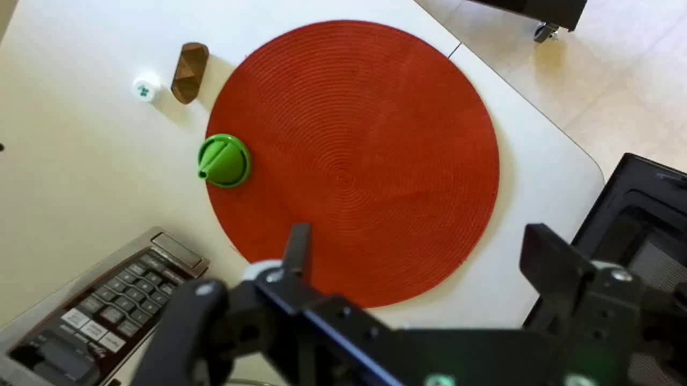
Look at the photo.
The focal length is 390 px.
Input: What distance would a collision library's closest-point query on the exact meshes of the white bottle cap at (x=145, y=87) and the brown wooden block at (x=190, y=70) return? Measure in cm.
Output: 2.8
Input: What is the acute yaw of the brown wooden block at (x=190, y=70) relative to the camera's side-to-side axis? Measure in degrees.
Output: 64
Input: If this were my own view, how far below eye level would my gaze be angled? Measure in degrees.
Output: 70
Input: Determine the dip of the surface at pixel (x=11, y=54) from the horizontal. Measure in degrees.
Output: 0
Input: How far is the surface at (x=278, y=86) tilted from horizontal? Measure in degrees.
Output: 1
